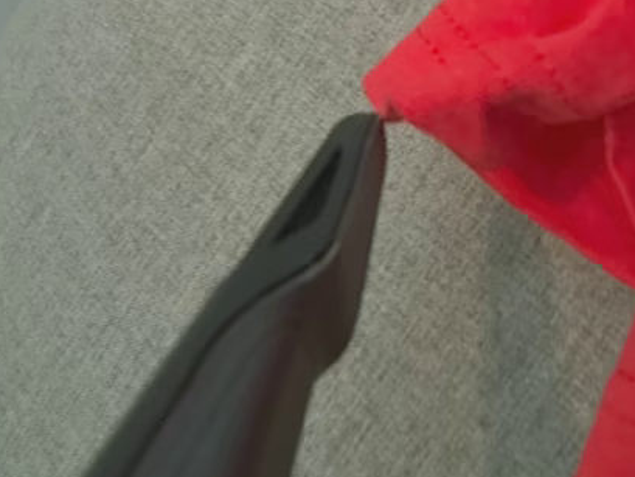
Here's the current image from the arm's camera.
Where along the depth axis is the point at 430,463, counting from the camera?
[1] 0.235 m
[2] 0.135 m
[2] 0.135 m
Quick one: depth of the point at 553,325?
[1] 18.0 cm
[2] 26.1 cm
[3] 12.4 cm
[3] 12.4 cm
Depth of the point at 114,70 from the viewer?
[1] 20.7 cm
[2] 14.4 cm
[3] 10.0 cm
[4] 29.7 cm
[1] 20.7 cm
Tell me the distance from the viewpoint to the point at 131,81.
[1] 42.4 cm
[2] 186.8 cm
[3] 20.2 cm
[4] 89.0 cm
[3] 20.2 cm
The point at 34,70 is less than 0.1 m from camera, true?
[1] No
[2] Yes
[1] No
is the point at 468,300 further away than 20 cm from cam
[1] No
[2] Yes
[1] No
